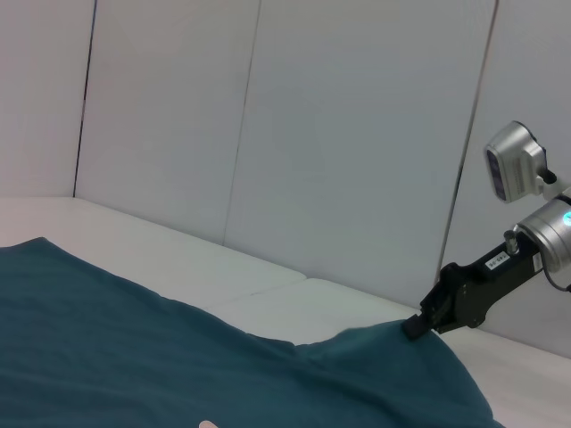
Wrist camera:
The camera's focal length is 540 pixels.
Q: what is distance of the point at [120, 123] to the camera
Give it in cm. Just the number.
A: 109.4
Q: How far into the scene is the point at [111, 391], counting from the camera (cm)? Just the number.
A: 41.7
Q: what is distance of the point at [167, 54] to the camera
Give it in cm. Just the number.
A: 102.8
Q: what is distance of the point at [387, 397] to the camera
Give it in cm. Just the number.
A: 45.9
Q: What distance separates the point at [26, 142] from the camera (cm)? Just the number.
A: 104.8
